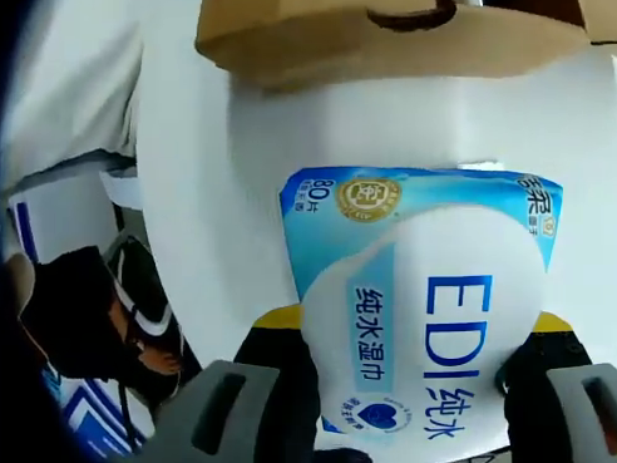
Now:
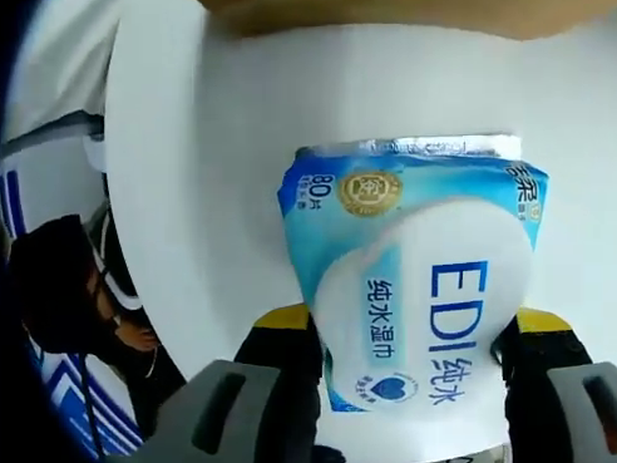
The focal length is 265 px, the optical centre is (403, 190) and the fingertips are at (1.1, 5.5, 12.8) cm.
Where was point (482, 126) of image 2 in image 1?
[469, 154]
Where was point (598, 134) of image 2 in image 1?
[576, 147]
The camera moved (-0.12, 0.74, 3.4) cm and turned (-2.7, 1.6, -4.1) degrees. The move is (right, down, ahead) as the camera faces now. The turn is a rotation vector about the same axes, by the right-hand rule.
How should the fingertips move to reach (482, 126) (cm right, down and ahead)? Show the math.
Match in image 1: (469, 154)
Lens distortion: too large to triangulate
Depth by eye ≈ 13.4 cm
Right of the camera ≈ 4.2 cm
Down from the camera ≈ -3.4 cm
From the fingertips = (right, down, depth) − fingertips = (4.2, -3.4, 13.4) − (1.1, 5.5, 12.8) = (3.1, -8.9, 0.6) cm
Would closing now pinch that exact spot? no
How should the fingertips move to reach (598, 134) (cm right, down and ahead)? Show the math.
Match in image 1: (576, 147)
Lens distortion: too large to triangulate
Depth by eye ≈ 14.7 cm
Right of the camera ≈ 13.8 cm
Down from the camera ≈ -3.9 cm
From the fingertips = (right, down, depth) − fingertips = (13.8, -3.9, 14.7) − (1.1, 5.5, 12.8) = (12.7, -9.4, 1.9) cm
Would closing now pinch that exact spot? no
